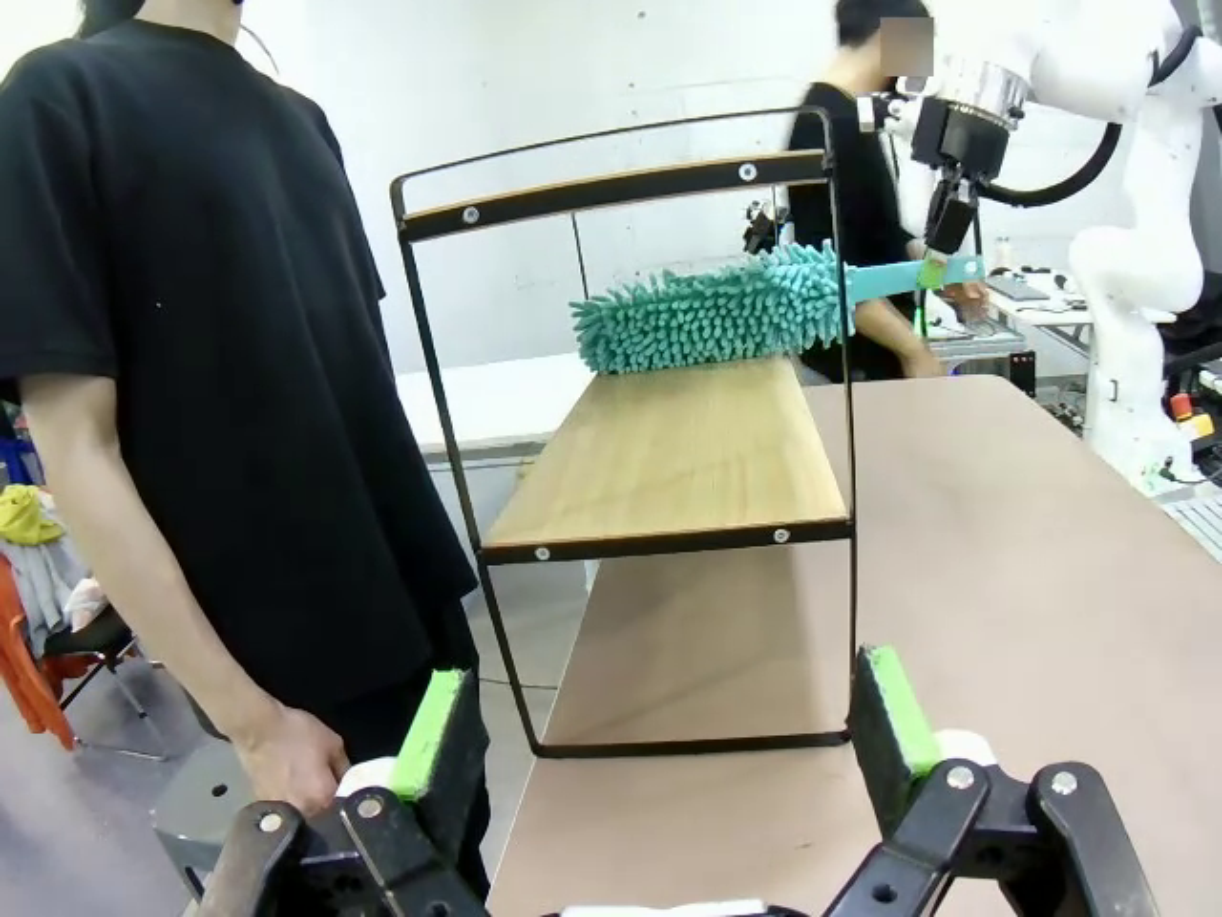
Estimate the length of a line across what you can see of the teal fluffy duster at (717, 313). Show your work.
Physical size ≈ 27.1 cm
Edges: (579, 341), (838, 290)
Apparent size = sqrt((838 - 579)^2 + (341 - 290)^2) = 264 px
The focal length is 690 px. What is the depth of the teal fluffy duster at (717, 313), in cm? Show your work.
Depth = focal length * physical size / apparent size = 690 * 27.1 / 264 = 70.8 cm
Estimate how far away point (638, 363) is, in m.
0.704
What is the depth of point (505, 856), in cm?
35.1
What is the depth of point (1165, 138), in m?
0.680
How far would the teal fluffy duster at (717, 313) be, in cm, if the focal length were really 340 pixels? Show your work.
Depth = focal length * physical size / apparent size = 340 * 27.1 / 264 = 34.9 cm
